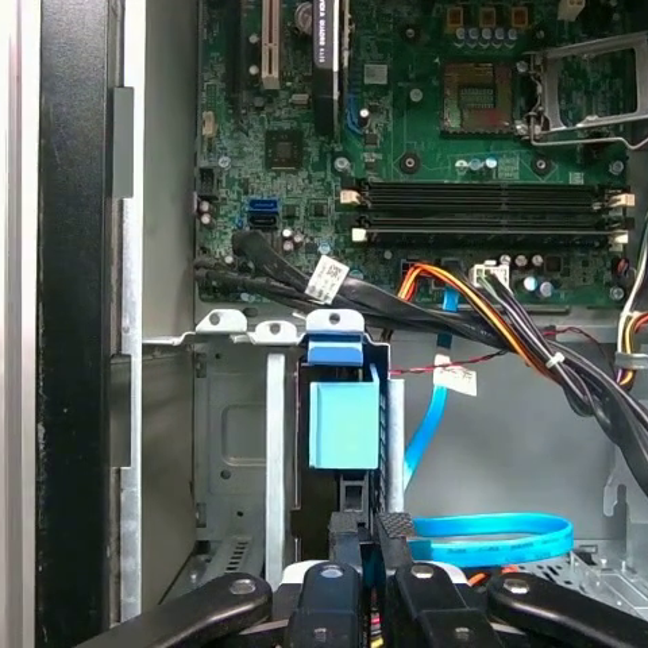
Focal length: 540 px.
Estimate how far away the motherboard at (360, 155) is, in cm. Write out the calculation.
True span ≈ 24.3 cm
Opposite edges: (197, 155), (625, 155)
Span in pixels = 625 − 197 = 428 px
Distance = focal length × true span / span in pixels = 540 × 24.3 / 428 = 30.7 cm
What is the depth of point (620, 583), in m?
0.285
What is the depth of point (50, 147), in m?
0.145
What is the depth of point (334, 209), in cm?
30.3
